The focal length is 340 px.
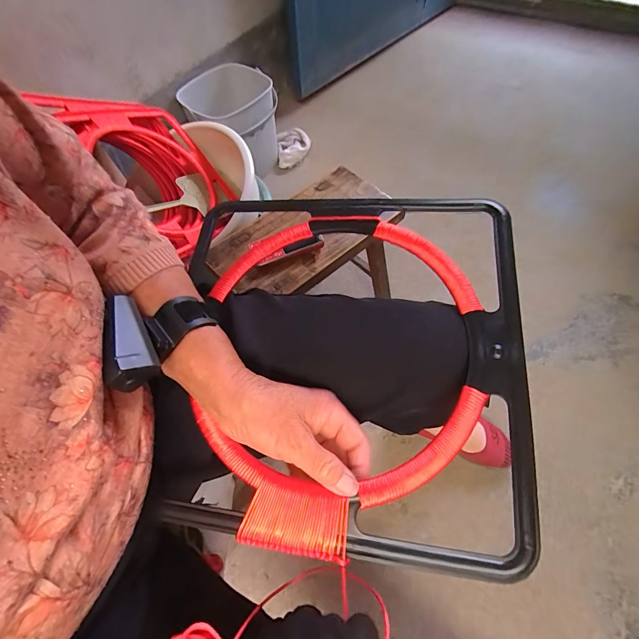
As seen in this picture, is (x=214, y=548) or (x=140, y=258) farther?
(x=214, y=548)

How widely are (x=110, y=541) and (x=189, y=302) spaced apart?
180mm

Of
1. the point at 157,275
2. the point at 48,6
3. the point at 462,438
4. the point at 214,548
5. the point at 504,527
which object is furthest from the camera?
the point at 48,6

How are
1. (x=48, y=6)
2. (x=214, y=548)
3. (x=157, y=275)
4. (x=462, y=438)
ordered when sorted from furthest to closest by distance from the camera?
(x=48, y=6), (x=214, y=548), (x=157, y=275), (x=462, y=438)

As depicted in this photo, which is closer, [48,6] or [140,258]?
[140,258]

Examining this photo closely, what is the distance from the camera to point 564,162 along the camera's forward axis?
3.477 feet

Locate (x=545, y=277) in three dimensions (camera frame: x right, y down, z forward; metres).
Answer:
(0.635, -0.119, 0.957)

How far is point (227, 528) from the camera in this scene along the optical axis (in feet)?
0.89

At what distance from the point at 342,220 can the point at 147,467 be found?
0.29 m

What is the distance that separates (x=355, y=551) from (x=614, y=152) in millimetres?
1430

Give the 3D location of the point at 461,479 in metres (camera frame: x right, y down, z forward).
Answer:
(0.295, 0.333, 0.709)

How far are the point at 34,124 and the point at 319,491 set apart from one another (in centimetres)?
33.7

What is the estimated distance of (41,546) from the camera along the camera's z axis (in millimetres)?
196

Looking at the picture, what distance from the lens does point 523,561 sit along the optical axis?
0.762 ft

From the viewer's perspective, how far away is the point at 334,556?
24.8 centimetres

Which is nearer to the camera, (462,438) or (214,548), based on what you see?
(462,438)

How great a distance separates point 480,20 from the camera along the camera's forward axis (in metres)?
1.89

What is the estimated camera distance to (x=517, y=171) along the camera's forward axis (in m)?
1.08

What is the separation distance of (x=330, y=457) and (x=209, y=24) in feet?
4.74

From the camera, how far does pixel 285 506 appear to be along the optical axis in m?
0.27

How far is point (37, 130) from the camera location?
24.1 centimetres

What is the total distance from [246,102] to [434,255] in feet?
3.67

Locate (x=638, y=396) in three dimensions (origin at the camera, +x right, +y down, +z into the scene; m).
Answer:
(0.716, 0.174, 0.766)
